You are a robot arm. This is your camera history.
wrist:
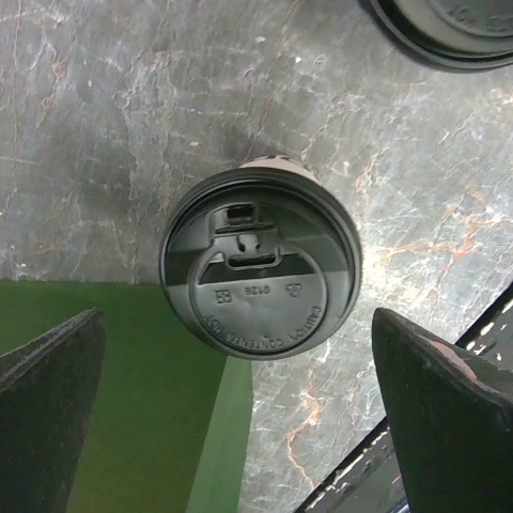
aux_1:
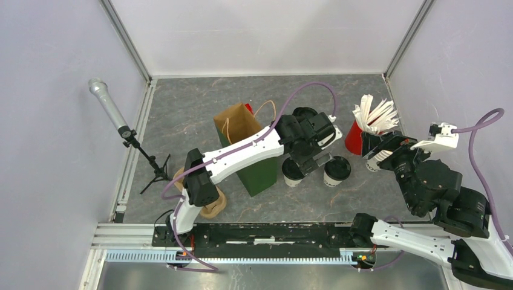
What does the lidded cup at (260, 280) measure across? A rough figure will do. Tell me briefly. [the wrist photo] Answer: Roughly 0.08m.
